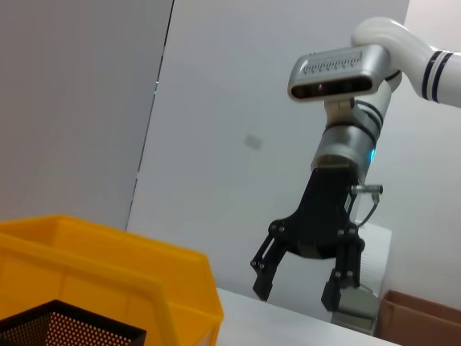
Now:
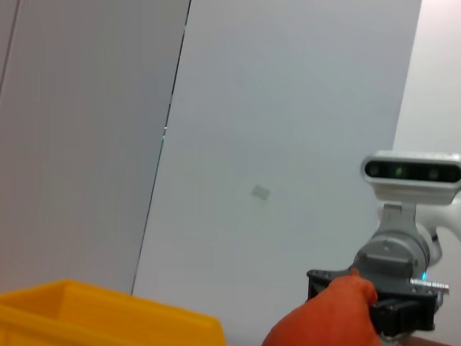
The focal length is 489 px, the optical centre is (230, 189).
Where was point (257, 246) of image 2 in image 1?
[248, 194]
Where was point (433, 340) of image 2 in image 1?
[417, 296]
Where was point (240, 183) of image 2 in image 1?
[233, 130]
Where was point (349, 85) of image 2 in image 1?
[346, 34]
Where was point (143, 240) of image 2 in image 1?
[136, 185]
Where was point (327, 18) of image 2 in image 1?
out of view
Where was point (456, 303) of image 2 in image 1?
[442, 262]
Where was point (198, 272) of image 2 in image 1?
[189, 217]
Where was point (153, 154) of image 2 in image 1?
[146, 99]
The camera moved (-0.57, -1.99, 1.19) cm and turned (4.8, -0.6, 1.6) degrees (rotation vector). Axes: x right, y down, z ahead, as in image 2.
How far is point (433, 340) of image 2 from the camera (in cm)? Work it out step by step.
Same point in image 1: (417, 296)
Lens distortion: small
Without the rotation = (417, 296) rotated by (-4.8, 0.6, -1.6) degrees = (431, 335)
Shift in y = 335 - 340 = -5 px, too small to triangulate
Depth by eye ≈ 281.8 cm
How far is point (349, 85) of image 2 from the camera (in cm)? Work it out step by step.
Same point in image 1: (346, 34)
Lens distortion: small
Without the rotation = (346, 34) rotated by (-4.8, 0.6, -1.6) degrees = (345, 75)
Shift in y = 75 - 85 = -10 px
Pixels from centre = 75 - 189 = -114 px
Depth = (focal length * move down - pixels from centre * move ahead) / shift = (489 * (-1.99) - (-114) * 1.19) / (-10) = (-973.11 - (-135.66)) / (-10) = -837.45 / (-10) = 83.7 cm
